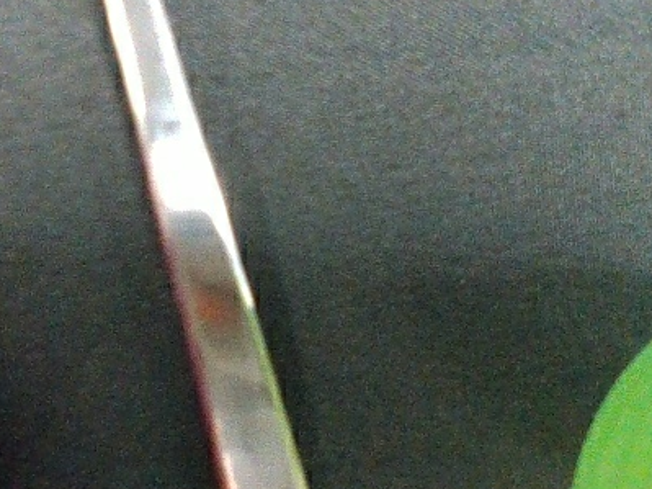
### Find the depth of point (x=548, y=324). (in centimeters) Tell me briefly.
13.9 cm or so.

### How far does point (x=466, y=399) lie from the point of view of this shot? (in centimeters) Tell me briefly.
It's 13.8 cm away.

### Need depth of point (x=260, y=445) from the camera. (in centimeters) Tell me briefly.
13.6 cm.

### Need depth of point (x=75, y=43) from the camera. (in centimeters) Tell me briefly.
It's about 13.5 cm away.

### Is the gap between the camera and point (x=432, y=394) smaller than 9 cm? Reply YES or NO.
NO

### Point (x=263, y=275) — depth? (in centimeters) Tell me briefly.
Depth: 13.7 cm.

